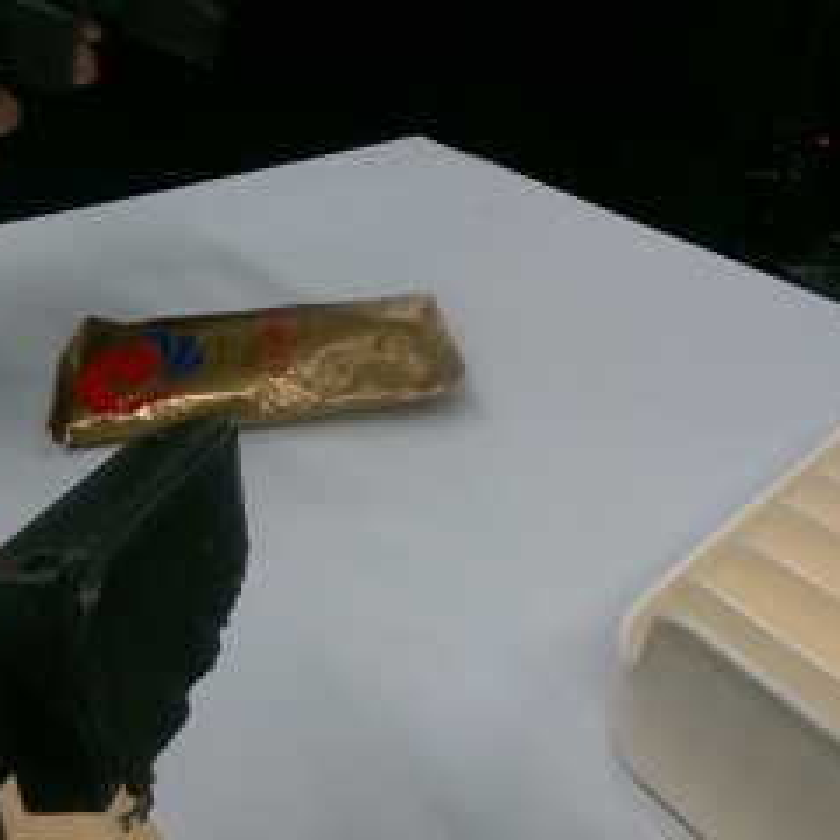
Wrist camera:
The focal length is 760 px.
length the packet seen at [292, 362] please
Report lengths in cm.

roughly 19.2 centimetres

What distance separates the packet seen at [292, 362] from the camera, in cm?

roughly 37.6 centimetres

